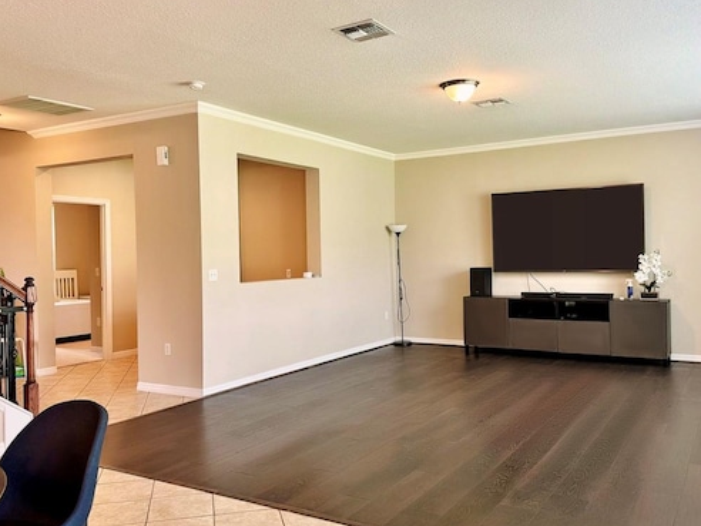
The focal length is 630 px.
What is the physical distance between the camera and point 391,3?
329 centimetres

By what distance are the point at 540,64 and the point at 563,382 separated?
2985mm

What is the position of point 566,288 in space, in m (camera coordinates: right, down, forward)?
(2.53, 0.30, 7.40)

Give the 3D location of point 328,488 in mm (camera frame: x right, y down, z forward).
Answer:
(-118, 1208, 3421)

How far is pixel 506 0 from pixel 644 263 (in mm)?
4370

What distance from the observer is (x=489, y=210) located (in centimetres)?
788

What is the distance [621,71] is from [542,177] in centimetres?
293

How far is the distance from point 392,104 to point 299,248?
2.66 meters

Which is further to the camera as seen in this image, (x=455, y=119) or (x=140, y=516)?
(x=455, y=119)

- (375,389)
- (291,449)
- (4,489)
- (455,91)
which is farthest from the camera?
(375,389)

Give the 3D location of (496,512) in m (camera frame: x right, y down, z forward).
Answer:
(0.70, 1.20, 3.05)

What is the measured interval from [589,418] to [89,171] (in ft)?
20.4

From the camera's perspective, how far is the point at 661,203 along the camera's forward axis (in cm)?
682

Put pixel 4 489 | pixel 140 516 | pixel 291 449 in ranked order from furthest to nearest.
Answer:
pixel 291 449 → pixel 140 516 → pixel 4 489

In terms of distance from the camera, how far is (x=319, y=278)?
715 centimetres

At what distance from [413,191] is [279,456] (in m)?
5.16

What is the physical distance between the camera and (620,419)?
461cm

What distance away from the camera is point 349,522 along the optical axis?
9.80 feet

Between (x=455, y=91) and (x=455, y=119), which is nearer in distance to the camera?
(x=455, y=91)

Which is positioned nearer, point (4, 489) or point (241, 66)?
point (4, 489)

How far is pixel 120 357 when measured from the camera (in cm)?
786

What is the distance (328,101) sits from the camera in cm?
544

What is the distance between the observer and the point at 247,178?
8039 mm
